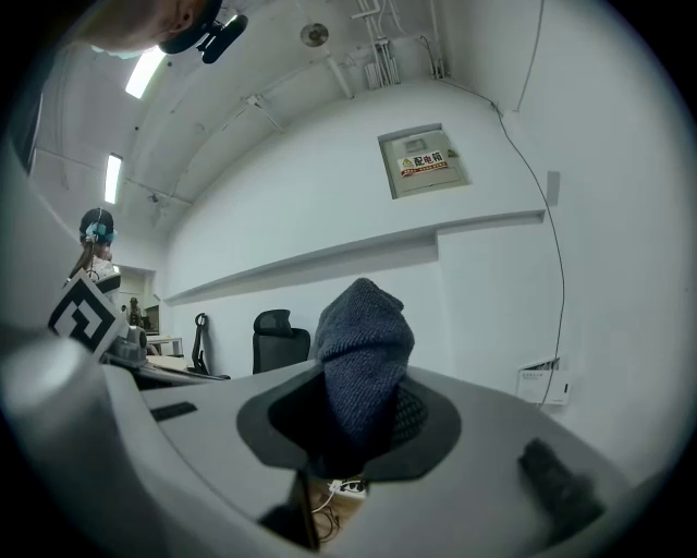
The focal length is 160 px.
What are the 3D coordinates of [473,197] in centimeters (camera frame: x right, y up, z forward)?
(64.1, 43.1, 70.6)

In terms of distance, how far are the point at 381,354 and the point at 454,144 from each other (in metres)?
1.306

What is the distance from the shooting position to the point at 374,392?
69 mm

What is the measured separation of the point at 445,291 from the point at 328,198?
909 millimetres

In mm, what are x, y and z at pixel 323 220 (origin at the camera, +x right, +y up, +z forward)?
(-181, 371, 1006)

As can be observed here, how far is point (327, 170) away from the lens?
1.065 m

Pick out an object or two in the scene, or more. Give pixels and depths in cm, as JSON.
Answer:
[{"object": "cloth", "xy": [366, 338], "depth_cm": 7.5}]

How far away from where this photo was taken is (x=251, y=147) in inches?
62.23

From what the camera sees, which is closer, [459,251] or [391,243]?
[459,251]

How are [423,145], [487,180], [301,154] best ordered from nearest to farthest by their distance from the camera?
[487,180] → [423,145] → [301,154]

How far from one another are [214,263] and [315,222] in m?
1.328

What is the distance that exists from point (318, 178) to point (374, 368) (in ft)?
4.263

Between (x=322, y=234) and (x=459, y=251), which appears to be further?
(x=322, y=234)

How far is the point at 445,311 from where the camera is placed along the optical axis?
857 millimetres

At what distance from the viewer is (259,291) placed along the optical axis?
136.0 cm

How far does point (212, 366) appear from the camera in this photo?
157.3cm

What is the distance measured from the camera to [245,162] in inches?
60.86

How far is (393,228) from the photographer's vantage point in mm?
842
